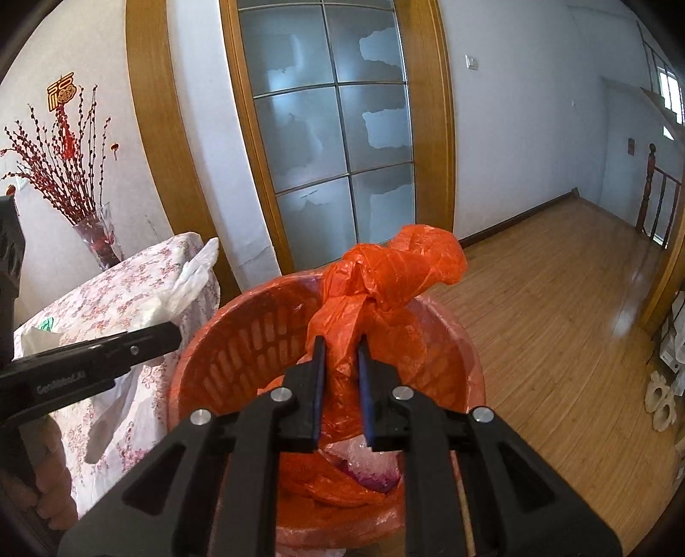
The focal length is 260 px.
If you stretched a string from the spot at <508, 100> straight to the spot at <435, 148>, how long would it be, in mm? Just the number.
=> 772
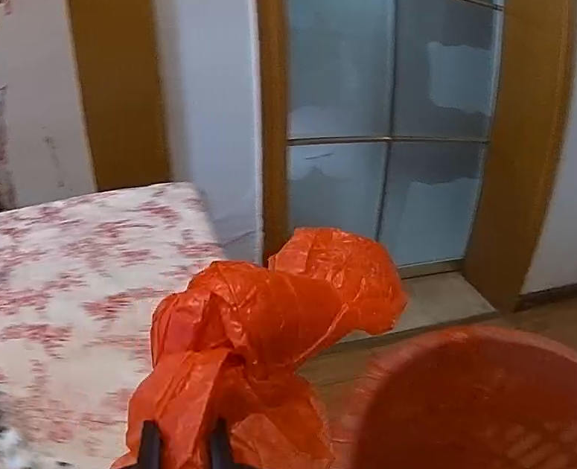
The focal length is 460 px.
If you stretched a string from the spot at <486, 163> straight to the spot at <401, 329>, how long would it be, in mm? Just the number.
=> 709
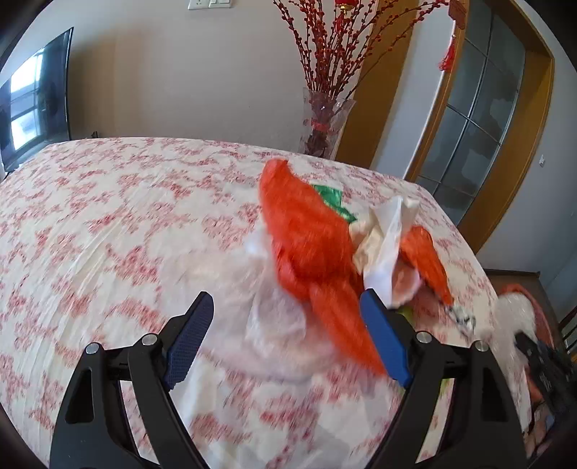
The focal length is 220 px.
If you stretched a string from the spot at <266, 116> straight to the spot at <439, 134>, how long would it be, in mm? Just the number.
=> 1063
